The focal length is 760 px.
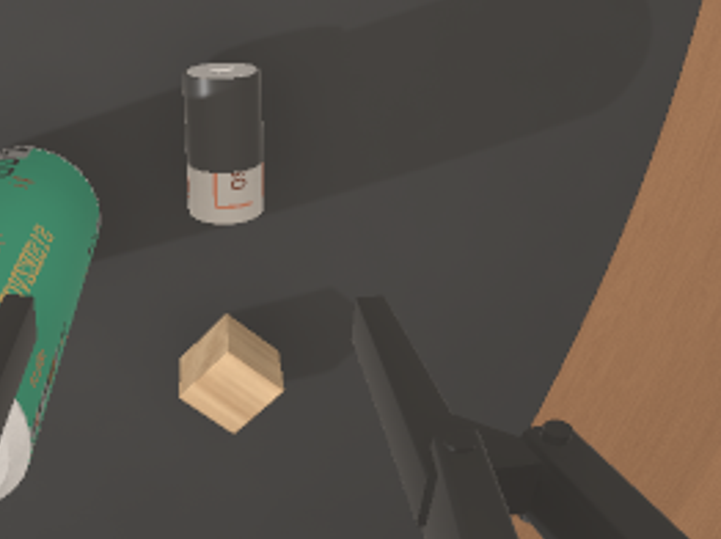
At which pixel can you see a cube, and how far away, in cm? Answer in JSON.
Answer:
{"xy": [229, 375], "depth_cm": 27.7}

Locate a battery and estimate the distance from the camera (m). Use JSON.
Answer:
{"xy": [224, 141], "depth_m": 0.237}

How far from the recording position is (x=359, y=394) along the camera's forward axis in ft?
1.071

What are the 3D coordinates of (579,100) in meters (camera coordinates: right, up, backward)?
(0.087, 0.062, -0.284)

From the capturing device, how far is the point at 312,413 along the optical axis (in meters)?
0.327

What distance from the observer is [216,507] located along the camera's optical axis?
34.4cm

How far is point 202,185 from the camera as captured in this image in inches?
9.66

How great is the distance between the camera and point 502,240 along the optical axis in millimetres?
305

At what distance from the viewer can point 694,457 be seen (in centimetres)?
154.6

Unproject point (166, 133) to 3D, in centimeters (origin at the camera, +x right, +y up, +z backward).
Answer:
(-6.8, 4.8, -25.8)

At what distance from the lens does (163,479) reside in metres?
0.331

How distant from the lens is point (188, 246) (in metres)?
0.280
